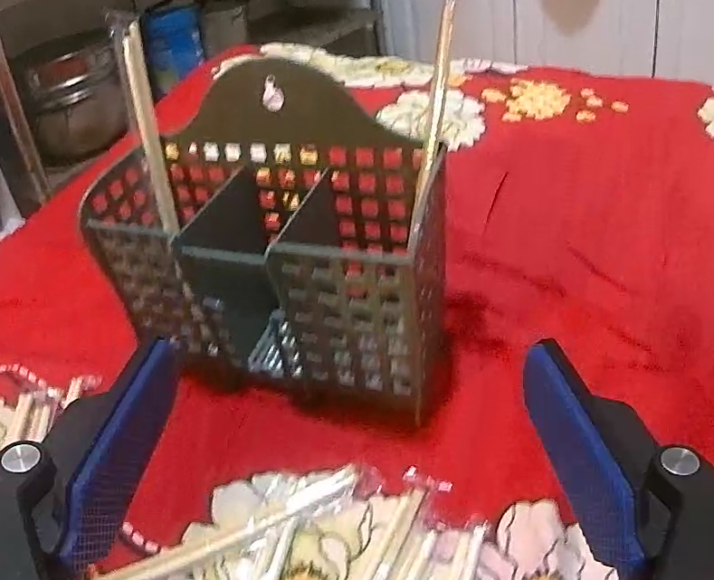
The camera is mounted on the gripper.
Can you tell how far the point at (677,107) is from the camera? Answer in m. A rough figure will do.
0.47
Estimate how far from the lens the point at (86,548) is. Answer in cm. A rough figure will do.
7
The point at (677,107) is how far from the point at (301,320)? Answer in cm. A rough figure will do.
45
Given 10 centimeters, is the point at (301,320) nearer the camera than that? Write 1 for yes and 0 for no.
0
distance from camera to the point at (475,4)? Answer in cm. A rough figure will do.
141
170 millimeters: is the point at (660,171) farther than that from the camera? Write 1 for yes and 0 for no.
1
